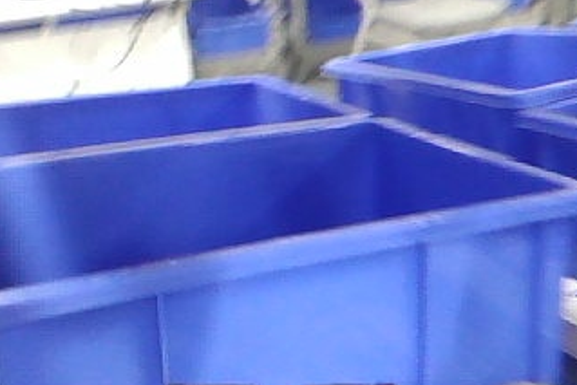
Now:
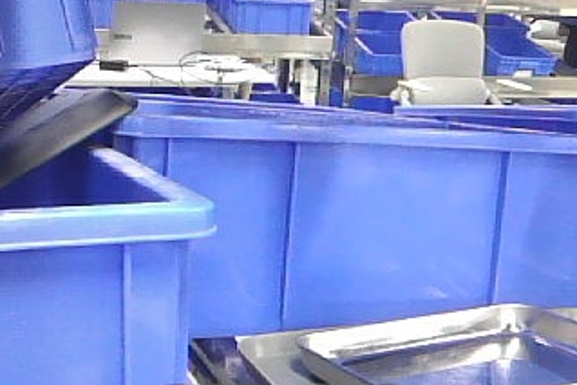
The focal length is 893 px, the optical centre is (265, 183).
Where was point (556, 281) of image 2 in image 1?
[497, 360]
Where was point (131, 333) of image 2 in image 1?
out of view
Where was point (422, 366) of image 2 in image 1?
out of view
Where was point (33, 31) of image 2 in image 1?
out of view
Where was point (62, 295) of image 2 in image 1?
out of view
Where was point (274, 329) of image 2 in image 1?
out of view
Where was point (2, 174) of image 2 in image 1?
out of view
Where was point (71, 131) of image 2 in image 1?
out of view
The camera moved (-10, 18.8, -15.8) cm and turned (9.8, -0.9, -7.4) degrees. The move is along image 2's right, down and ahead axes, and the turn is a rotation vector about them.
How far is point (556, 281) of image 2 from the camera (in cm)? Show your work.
Same point in image 1: (497, 360)
Lens distortion: small
Corrected for the turn = (497, 360) rotated by (-9.8, 0.9, 7.4) degrees = (489, 559)
Parallax in y = 559 - 281 = 278 px
Pixels from centre = 559 - 183 = 376 px
Depth = (focal length · move down - pixels from centre · move ahead) / parallax = (893 · 18.8 - 376 · (-15.8)) / 278 = (16788.4 - (-5940.8)) / 278 = 22729.2 / 278 = 81.8 cm
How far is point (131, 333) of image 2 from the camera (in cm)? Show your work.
Same point in image 1: out of view, so can't triangulate
Depth ≈ 43.6 cm
